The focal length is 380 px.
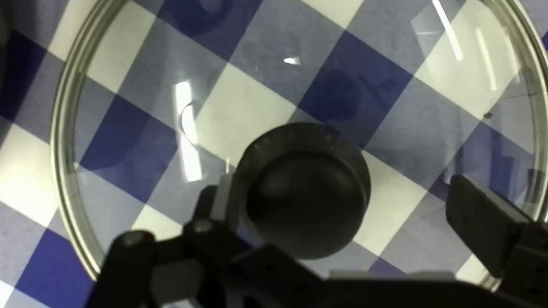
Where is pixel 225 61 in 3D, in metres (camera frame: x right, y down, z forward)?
(-0.024, -0.046, 0.189)

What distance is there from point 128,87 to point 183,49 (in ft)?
0.115

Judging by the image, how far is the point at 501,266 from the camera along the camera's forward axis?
5.10 inches

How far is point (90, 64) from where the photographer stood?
0.191 m

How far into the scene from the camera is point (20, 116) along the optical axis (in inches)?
7.84

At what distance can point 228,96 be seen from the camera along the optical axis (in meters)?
0.193

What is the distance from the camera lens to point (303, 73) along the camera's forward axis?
0.620 feet

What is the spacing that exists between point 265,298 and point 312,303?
0.011 meters

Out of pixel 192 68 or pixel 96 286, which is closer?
pixel 96 286

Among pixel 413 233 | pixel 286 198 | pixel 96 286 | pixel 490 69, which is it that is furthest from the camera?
pixel 413 233

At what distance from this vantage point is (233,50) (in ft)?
0.615

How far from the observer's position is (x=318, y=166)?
0.478 feet

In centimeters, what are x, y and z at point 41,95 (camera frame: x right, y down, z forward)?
(-12.0, -3.0, 19.6)

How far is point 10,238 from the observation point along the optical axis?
216mm

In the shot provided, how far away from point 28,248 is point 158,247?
0.504 feet

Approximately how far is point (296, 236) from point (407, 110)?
8.9cm

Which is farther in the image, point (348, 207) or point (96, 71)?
point (96, 71)

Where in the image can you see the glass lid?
[248,107]
